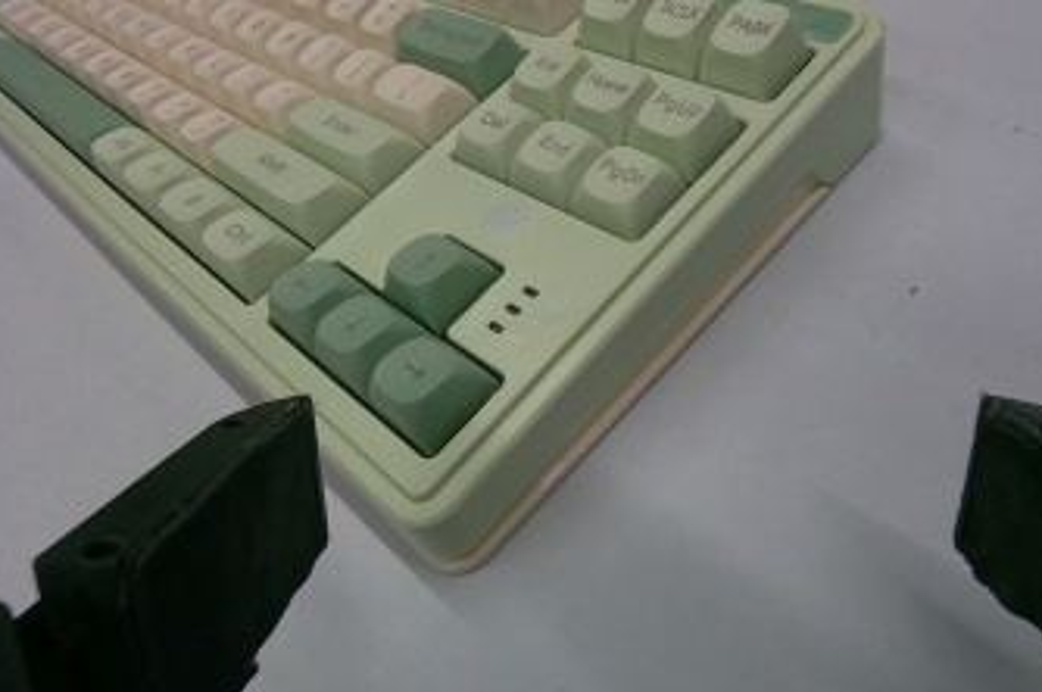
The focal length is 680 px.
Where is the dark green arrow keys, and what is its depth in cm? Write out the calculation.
Position in the image: (385, 319)
Endpoints: (345, 382), (461, 248)
Span in the image = √((461 − 345)² + (382 − 248)²) = 177 px
Physical span ≈ 3.4 cm
Distance = focal length × physical span ÷ span in the image = 680 × 3.4 ÷ 177 = 13.1 cm
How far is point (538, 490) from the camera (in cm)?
12.9
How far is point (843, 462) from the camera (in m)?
0.12
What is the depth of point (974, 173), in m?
0.16
